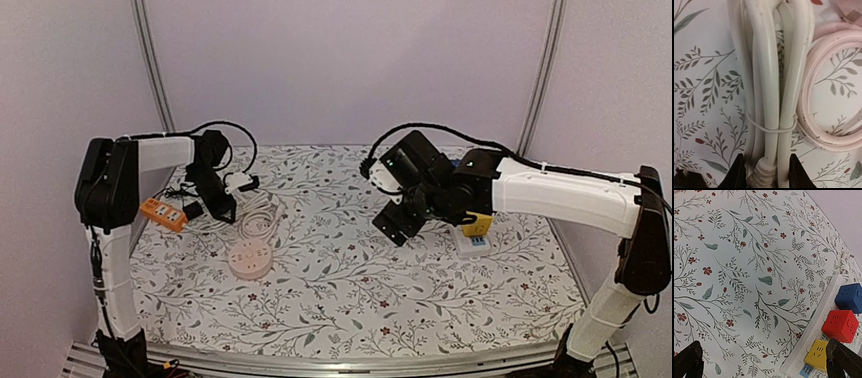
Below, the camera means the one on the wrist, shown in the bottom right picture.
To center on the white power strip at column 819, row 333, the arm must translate right.
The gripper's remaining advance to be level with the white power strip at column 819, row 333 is 153 mm.
